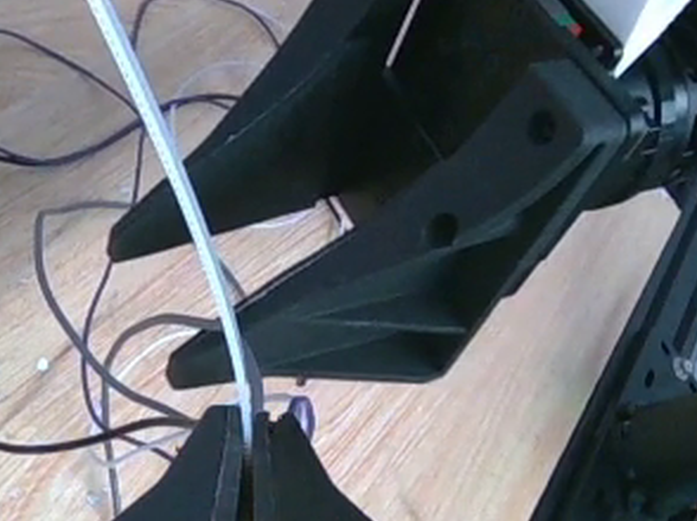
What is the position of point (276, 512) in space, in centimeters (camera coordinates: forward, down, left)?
(9.5, 2.6, 0.8)

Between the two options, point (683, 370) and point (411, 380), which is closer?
point (411, 380)

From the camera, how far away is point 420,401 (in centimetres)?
48.3

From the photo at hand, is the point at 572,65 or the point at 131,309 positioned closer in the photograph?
the point at 572,65

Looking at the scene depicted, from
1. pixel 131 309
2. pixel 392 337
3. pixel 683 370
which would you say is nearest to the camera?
pixel 392 337

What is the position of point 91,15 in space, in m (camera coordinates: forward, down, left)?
(0.427, -0.113, 0.119)

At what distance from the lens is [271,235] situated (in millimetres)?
454

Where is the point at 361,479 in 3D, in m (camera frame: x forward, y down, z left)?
(0.438, 0.104, -0.006)

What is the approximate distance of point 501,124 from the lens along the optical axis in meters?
0.212

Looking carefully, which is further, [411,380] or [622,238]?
[622,238]

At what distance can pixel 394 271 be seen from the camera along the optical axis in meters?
0.226

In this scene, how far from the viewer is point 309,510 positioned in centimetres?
9.7

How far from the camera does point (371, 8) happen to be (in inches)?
9.47

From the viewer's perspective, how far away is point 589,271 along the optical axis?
0.631 m

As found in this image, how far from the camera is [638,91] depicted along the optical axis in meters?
0.249

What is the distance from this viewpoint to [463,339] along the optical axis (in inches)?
10.13

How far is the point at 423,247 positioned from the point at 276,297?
0.126ft

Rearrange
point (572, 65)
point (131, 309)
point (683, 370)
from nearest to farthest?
point (572, 65)
point (131, 309)
point (683, 370)

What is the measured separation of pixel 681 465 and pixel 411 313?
0.345m

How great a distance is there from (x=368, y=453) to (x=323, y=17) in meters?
0.252

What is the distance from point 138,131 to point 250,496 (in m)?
0.342

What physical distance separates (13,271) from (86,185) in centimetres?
5.6

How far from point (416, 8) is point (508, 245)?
69 millimetres
